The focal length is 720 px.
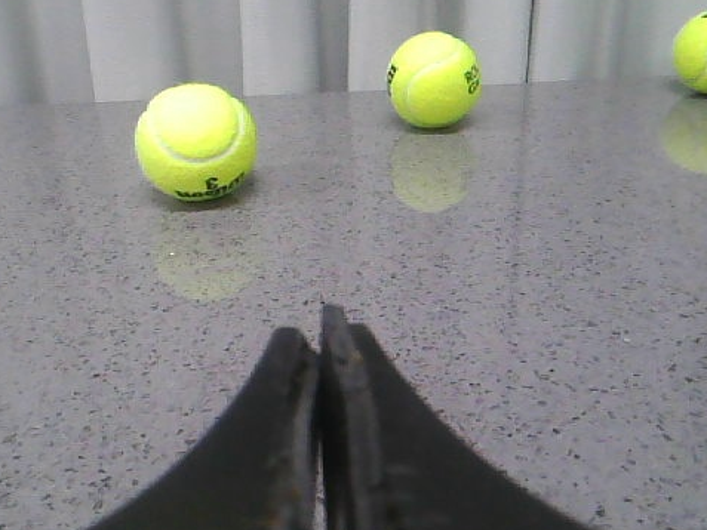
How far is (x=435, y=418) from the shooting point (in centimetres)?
8.7

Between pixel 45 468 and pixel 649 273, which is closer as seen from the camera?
pixel 45 468

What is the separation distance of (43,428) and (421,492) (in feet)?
0.717

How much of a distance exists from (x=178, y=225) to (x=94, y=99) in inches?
12.61

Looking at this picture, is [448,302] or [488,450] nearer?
[488,450]

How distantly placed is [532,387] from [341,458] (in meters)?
0.179

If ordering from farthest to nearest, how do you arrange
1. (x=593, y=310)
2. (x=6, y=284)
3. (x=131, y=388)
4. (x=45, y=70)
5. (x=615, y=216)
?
(x=45, y=70) → (x=615, y=216) → (x=6, y=284) → (x=593, y=310) → (x=131, y=388)

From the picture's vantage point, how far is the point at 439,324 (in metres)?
0.297

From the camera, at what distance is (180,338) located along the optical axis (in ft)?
0.986

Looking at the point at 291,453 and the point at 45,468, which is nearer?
the point at 291,453

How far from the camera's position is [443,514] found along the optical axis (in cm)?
6.6

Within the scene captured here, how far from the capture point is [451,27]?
64.3 cm

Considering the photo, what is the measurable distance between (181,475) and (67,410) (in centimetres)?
21.1

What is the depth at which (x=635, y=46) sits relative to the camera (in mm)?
660

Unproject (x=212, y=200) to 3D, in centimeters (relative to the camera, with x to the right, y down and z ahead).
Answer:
(-8.4, -3.9, 43.0)

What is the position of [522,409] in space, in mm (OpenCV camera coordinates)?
(56, 48, 250)

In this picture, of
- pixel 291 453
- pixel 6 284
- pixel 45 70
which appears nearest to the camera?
pixel 291 453

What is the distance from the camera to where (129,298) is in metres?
0.333

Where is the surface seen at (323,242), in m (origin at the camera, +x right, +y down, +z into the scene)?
(-0.015, -0.012, 0.371)

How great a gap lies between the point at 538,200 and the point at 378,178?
3.87 inches

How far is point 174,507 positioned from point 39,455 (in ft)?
0.659

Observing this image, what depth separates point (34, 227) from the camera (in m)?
0.412

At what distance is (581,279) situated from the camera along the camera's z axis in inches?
12.71
